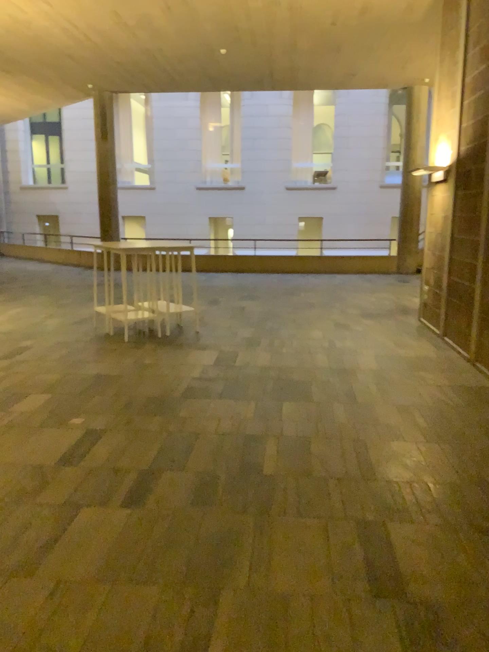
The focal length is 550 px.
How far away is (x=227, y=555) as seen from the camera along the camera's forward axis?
2.54 metres

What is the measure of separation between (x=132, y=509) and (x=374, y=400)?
2.44m

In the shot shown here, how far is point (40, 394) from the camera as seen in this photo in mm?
4672

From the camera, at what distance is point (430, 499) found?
3057 mm

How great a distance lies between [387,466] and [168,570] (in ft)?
5.29

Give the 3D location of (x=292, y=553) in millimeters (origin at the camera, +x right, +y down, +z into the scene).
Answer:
(233, 1100, 2564)

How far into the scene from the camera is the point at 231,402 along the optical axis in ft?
15.0

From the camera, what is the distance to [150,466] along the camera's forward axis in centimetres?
342

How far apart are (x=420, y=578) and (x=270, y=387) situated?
2686mm

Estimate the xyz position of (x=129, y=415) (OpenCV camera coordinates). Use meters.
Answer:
(-0.89, 0.75, 4.27)

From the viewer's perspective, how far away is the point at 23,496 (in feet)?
10.0

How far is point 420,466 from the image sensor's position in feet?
11.3

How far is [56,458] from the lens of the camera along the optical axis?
3518 mm

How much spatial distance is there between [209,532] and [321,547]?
56cm

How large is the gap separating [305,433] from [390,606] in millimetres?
1767

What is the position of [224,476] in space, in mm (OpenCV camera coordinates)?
(-117, 951, 3293)

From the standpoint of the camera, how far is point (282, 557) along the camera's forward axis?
2525 millimetres
